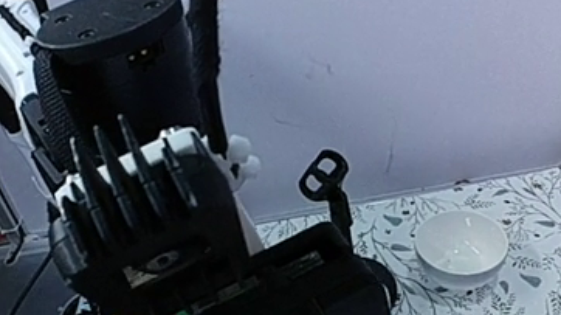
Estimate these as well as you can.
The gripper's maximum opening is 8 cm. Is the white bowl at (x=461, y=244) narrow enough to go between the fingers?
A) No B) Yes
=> A
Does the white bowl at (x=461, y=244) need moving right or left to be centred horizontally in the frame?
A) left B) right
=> A
